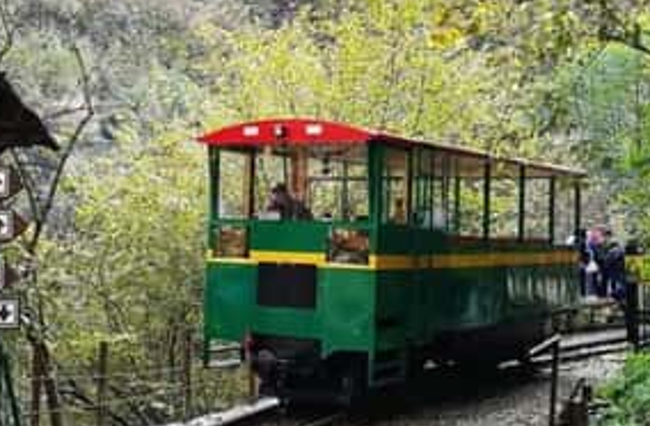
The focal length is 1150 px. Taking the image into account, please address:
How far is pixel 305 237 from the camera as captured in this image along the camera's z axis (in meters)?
11.4

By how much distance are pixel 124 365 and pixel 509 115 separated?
9.00 metres

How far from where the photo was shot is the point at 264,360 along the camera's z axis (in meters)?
11.5

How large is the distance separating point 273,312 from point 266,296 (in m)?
0.19

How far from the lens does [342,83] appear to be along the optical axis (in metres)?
19.4

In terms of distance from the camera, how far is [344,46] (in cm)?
1948

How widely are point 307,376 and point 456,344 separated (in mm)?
2100

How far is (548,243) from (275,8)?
23.4 meters

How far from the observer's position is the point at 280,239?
11540 mm

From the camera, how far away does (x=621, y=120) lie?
28157 mm

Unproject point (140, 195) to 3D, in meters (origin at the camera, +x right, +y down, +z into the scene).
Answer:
(-2.63, -0.24, 16.29)

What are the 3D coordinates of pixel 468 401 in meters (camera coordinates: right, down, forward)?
(1.62, 2.15, 13.20)

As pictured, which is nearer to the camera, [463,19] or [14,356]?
[463,19]

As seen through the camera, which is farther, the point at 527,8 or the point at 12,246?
the point at 12,246

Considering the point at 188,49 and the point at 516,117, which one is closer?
the point at 516,117

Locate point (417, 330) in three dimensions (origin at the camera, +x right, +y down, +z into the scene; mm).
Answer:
(942, 1207, 11866)

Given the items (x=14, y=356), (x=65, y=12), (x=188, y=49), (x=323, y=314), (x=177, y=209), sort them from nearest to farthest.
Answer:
(x=323, y=314), (x=14, y=356), (x=177, y=209), (x=65, y=12), (x=188, y=49)

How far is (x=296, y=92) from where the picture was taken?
19.2 meters

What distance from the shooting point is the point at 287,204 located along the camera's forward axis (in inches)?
462

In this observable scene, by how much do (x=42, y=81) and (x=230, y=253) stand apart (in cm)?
1456

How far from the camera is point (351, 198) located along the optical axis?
37.8 feet

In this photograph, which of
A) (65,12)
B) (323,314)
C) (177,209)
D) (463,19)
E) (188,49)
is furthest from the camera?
(188,49)

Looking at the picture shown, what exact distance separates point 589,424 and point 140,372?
25.3ft
